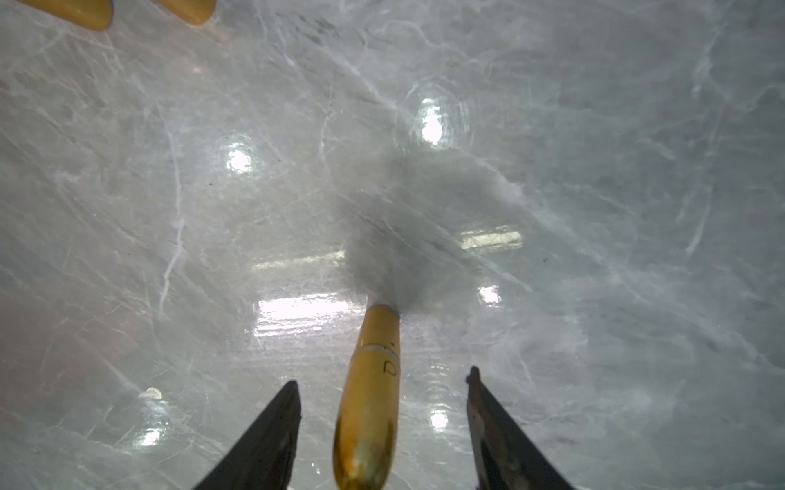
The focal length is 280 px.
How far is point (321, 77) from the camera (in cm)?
11.4
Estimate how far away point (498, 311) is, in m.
0.131
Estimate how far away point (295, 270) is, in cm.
13.4
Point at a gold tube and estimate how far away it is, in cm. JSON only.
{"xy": [366, 426], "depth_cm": 7.7}
